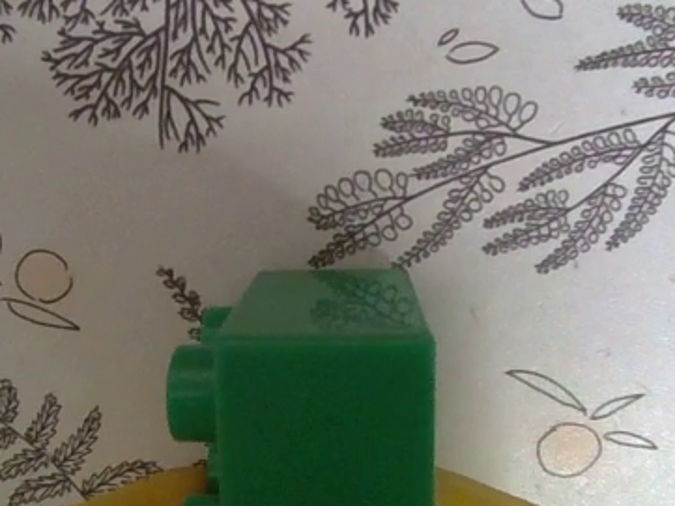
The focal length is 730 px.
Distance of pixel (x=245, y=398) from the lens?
6.6 centimeters
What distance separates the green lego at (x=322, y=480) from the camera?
6.7 centimeters
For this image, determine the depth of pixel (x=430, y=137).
9.3 centimeters
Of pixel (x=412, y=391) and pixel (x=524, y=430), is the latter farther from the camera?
Yes
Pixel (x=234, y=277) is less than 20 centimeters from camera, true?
Yes
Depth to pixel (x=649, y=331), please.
9.8 centimeters
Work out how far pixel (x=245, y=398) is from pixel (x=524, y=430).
4.8 centimeters
